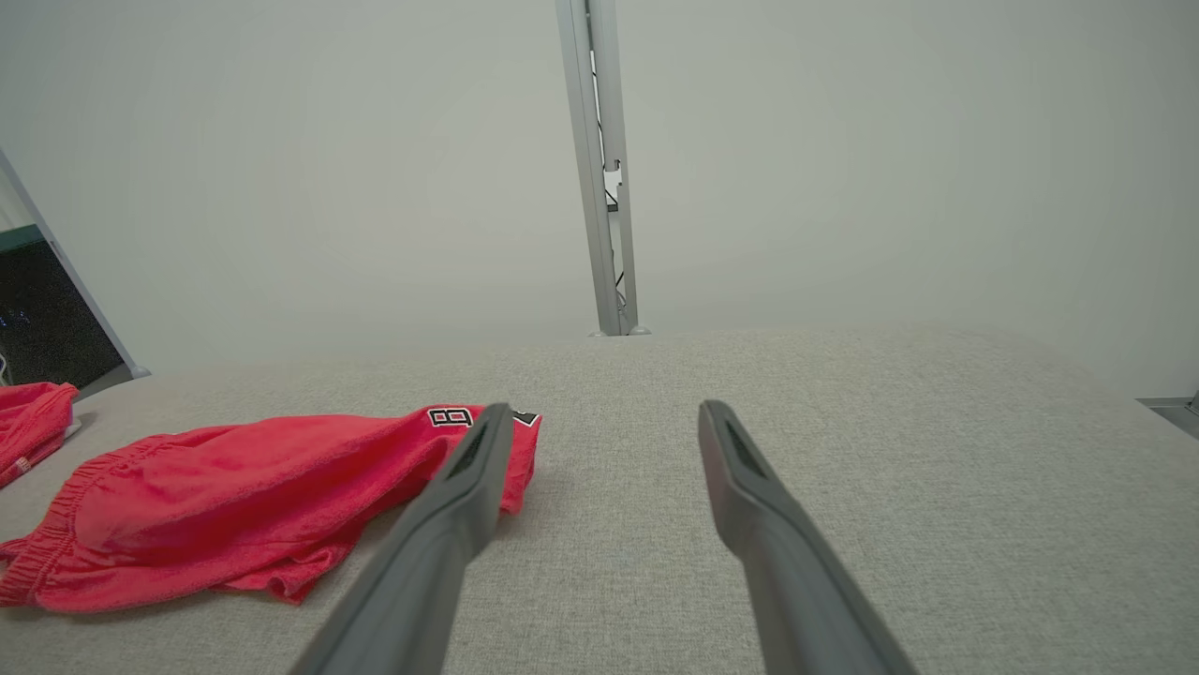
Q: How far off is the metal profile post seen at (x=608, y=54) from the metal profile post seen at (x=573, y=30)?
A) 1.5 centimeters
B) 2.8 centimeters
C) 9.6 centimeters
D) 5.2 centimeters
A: D
